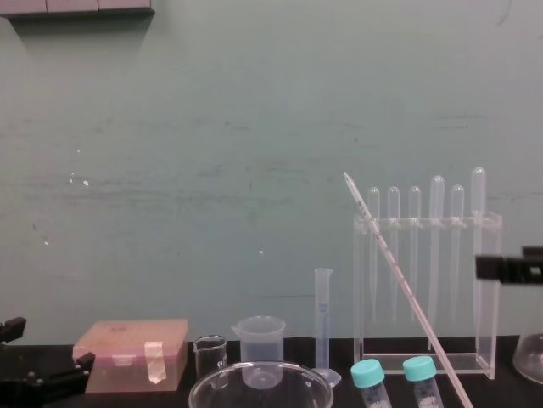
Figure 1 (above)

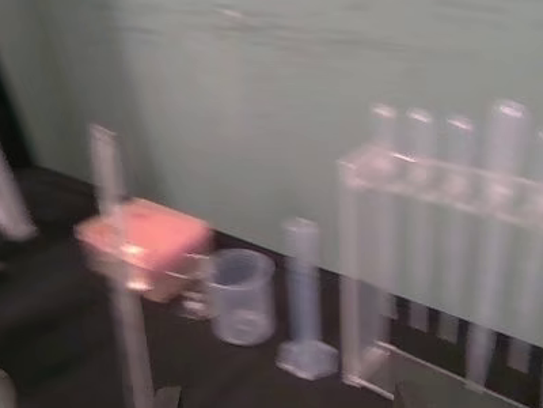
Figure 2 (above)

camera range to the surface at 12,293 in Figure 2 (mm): 569
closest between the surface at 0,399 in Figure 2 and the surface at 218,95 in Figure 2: surface at 0,399 in Figure 2
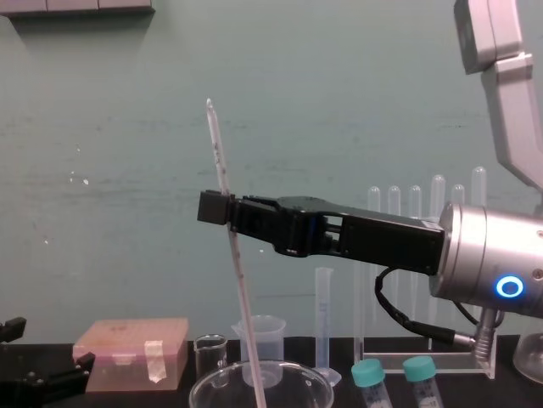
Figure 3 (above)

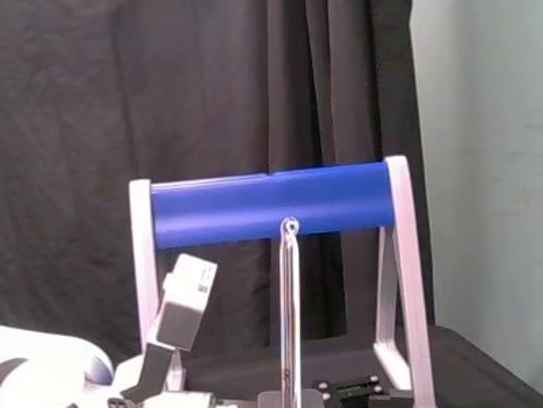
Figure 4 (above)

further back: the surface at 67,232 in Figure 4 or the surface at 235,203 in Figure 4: surface at 67,232 in Figure 4
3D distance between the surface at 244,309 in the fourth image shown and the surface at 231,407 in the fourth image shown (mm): 827
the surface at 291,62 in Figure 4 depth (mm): 1064
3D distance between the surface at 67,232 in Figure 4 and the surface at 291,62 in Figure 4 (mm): 711
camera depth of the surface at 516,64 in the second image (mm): 599
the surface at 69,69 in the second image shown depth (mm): 1210
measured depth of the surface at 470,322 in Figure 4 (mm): 1269
